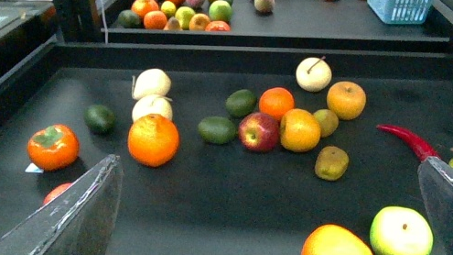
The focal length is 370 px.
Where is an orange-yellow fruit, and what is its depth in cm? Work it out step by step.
Location: (301, 129)
Edge pixels: (300, 109), (300, 152)
Apparent size = 152 - 109 = 43 px
Real size ≈ 8.7 cm
Depth = focal length · real size / apparent size = 370 · 8.7 / 43 = 74.9 cm
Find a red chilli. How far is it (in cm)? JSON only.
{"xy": [407, 139], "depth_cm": 74.9}
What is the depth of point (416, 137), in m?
0.74
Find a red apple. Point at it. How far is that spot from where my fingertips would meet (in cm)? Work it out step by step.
Where the fingertips would meet: pixel (266, 170), depth ≈ 10.0 cm
Red apple: pixel (258, 131), depth ≈ 71.0 cm
Forward = object depth - fingertip depth = 71.0 - 10.0 = 61.0 cm
Right of the fingertips ≈ 3.2 cm
Down from the fingertips ≈ 6.2 cm
Distance = √(forward² + right² + down²) = √(61.0² + 3.2² + 6.2²) = 61.4 cm
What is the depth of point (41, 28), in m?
1.05
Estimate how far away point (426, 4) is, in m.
1.38
